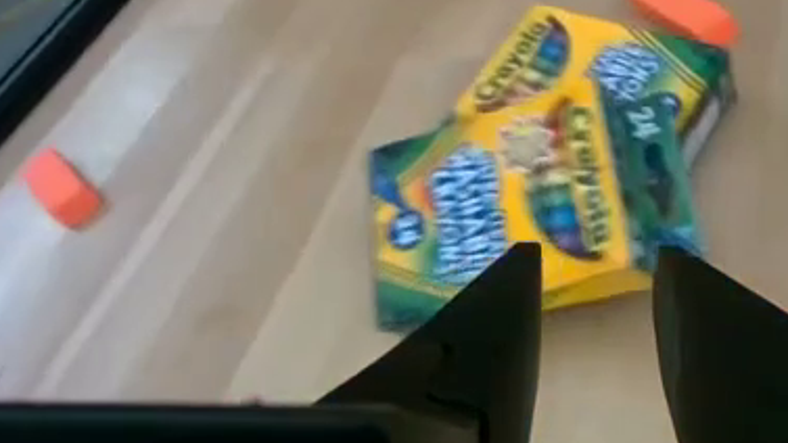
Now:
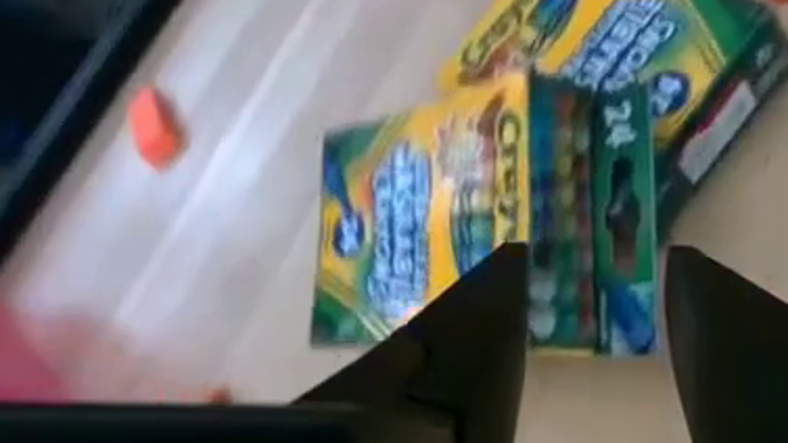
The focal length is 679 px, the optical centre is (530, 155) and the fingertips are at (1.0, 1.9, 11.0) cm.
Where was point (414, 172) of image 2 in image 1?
[477, 167]
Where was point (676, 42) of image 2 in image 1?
[662, 74]
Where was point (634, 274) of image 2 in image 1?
[675, 220]
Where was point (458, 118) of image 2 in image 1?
[520, 119]
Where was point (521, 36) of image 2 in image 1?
[526, 76]
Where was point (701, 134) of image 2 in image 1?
[694, 132]
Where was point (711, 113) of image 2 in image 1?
[698, 118]
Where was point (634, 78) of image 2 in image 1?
[635, 99]
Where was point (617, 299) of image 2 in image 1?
[668, 239]
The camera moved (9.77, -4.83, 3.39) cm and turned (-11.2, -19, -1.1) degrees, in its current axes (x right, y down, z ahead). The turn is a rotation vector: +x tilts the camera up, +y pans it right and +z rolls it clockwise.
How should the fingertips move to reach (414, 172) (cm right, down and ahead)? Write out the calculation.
In image 1: (477, 167)
Lens distortion: small
Without the rotation = (477, 167) rotated by (11.2, 19, 1.1) degrees = (709, 31)
Disparity in x = 709 - 414 = 295 px
Pixels from centre = 709 - 530 = 179 px
Depth = (focal length · move right - pixels from centre · move ahead) / disparity = (679 · 9.77 - 179 · 3.39) / 295 = (6633.83 - 606.81) / 295 = 6027.02 / 295 = 20.4 cm
Right of the camera = (x - centre x) · depth / focal length = (414 - 530) · 20.4 / 679 = -3.5 cm
Down from the camera = (y - centre y) · depth / focal length = (172 - 155) · 20.4 / 679 = 0.5 cm
Offset = (right, down, depth) - fingertips = (-3.5, 0.5, 20.4) - (1.0, 1.9, 11.0) = (-4.5, -1.4, 9.4) cm
Between the fingers? no
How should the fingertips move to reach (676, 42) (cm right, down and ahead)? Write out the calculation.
In image 1: (662, 74)
Lens distortion: small
Without the rotation = (662, 74) rotated by (11.2, 19, 1.1) degrees = (940, -83)
Disparity in x = 940 - 676 = 264 px
Pixels from centre = 940 - 530 = 410 px
Depth = (focal length · move right - pixels from centre · move ahead) / disparity = (679 · 9.77 - 410 · 3.39) / 264 = (6633.83 - 1389.9) / 264 = 5243.93 / 264 = 19.9 cm
Right of the camera = (x - centre x) · depth / focal length = (676 - 530) · 19.9 / 679 = 4.3 cm
Down from the camera = (y - centre y) · depth / focal length = (42 - 155) · 19.9 / 679 = -3.3 cm
Offset = (right, down, depth) - fingertips = (4.3, -3.3, 19.9) - (1.0, 1.9, 11.0) = (3.3, -5.2, 8.9) cm
Between the fingers? no
